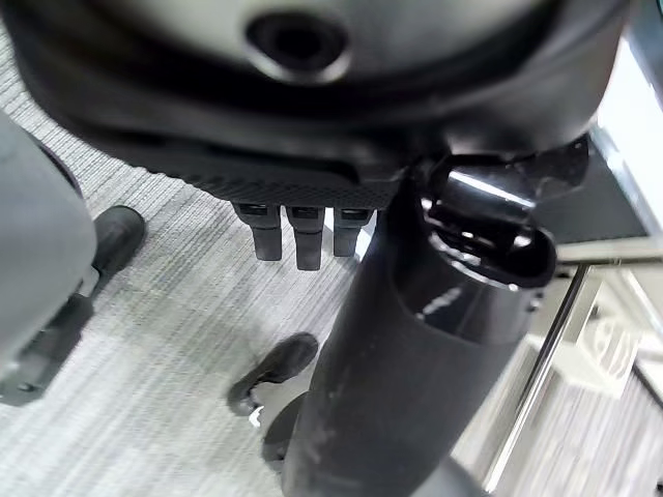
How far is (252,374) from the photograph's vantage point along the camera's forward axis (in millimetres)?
575

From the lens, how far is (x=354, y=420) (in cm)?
8.2

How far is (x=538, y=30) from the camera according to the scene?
1.55 inches

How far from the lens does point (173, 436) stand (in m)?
0.527

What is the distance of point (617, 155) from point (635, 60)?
0.068m

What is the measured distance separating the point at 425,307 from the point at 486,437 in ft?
2.577

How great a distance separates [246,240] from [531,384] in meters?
0.638

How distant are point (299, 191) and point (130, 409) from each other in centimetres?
60.0

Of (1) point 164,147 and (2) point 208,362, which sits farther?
(2) point 208,362

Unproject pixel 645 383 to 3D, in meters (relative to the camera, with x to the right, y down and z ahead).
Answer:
(1.161, 0.476, 1.196)

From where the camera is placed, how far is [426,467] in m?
0.085

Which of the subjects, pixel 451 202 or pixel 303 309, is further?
pixel 303 309

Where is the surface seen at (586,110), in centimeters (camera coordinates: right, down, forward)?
(3.9, -2.4, 5.0)

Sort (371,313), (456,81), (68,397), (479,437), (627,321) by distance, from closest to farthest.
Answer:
(456,81) → (371,313) → (68,397) → (479,437) → (627,321)

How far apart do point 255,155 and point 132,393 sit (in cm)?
60.1

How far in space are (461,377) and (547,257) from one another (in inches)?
1.18

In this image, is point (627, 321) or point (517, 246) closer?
point (517, 246)

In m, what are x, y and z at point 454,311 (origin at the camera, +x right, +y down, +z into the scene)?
(0.021, 0.010, 0.060)

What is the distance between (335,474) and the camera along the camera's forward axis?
0.094 m

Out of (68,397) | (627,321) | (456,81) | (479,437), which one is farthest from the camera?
(627,321)

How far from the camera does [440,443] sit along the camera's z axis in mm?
78

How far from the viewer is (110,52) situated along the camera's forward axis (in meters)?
0.042

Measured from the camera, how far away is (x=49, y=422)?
46.0 centimetres
